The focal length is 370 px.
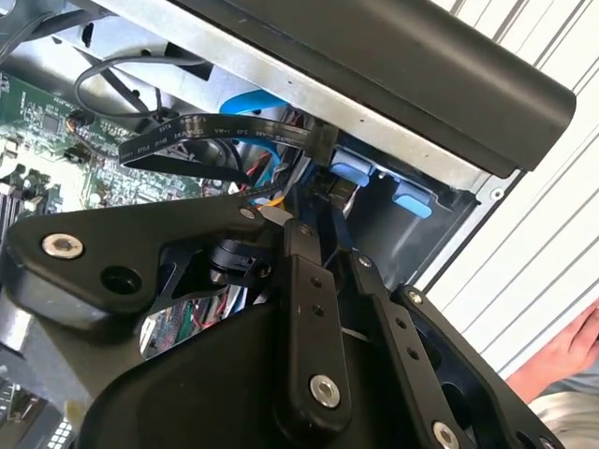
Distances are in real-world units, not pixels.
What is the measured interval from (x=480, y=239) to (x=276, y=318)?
1.068 ft

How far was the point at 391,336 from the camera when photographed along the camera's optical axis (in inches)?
3.36

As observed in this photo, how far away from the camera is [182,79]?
7.44 inches

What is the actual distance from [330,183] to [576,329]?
1.806 ft

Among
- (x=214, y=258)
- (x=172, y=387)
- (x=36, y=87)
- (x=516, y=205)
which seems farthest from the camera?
(x=516, y=205)

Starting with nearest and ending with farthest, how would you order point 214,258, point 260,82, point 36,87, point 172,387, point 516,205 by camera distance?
point 172,387, point 214,258, point 260,82, point 36,87, point 516,205

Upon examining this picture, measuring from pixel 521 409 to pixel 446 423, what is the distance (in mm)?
31

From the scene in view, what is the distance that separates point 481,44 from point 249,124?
8.4cm

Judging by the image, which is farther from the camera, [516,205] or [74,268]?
[516,205]

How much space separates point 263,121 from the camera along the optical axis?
0.419 feet

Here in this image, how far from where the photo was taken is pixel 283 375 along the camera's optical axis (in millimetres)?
65

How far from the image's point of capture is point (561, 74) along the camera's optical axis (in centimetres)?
28.6

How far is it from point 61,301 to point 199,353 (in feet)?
0.082

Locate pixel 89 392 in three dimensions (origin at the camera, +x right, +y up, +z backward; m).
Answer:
(-0.033, -0.027, -0.058)

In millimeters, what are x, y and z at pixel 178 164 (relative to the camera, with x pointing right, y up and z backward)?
(-55, 27, -168)

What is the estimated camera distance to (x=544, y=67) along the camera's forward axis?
284mm

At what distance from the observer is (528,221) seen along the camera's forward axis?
34.6cm

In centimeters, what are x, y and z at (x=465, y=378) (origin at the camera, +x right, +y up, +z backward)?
(4.2, -3.9, -9.3)

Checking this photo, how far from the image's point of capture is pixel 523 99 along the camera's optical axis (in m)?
0.129

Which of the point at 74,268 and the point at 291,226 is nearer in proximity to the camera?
the point at 74,268

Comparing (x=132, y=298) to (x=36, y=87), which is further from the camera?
(x=36, y=87)

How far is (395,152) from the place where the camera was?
0.445ft

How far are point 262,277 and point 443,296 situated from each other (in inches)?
12.84
